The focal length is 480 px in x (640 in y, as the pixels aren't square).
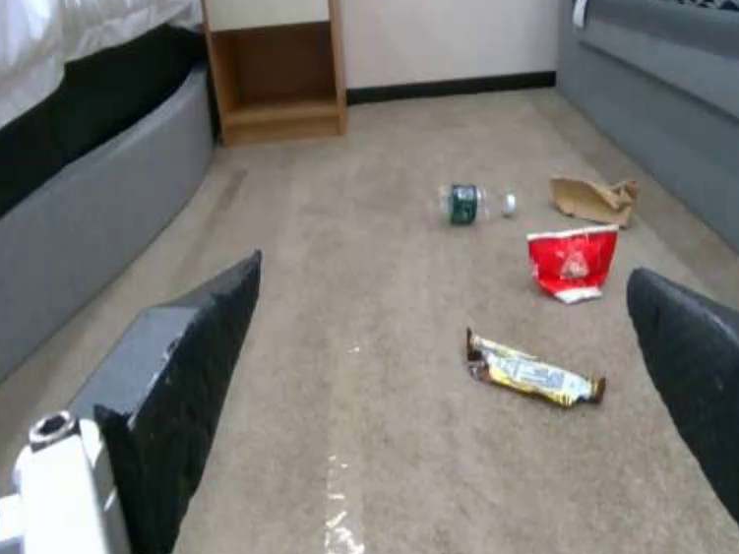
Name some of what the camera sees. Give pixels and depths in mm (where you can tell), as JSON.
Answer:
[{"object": "flattened red-and-white paper carton", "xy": [572, 263], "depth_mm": 808}, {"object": "clear mini bottle", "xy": [474, 203]}, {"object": "yellow-silver snack wrapper", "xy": [535, 378], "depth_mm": 654}]

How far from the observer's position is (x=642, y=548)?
18.62 inches

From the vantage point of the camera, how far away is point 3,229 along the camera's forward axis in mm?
786

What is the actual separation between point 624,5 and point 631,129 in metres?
0.239

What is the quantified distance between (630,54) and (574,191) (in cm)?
38.5

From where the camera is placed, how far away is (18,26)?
728 millimetres

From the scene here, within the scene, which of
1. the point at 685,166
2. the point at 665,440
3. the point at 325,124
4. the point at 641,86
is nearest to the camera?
the point at 665,440

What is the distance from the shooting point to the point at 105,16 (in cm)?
100.1

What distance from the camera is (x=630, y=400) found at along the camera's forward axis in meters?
0.623

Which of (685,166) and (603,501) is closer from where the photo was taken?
(603,501)

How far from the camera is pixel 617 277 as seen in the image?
0.840 meters

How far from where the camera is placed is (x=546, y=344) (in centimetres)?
72.8

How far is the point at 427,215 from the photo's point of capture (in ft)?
3.634

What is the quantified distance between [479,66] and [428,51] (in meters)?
0.204

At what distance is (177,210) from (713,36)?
3.975ft

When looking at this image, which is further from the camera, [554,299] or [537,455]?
[554,299]

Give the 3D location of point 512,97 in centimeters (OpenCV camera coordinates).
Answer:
(53.8, -50.3, 176.7)

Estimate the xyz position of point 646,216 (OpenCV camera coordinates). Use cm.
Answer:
(60.1, -9.8, 99.7)
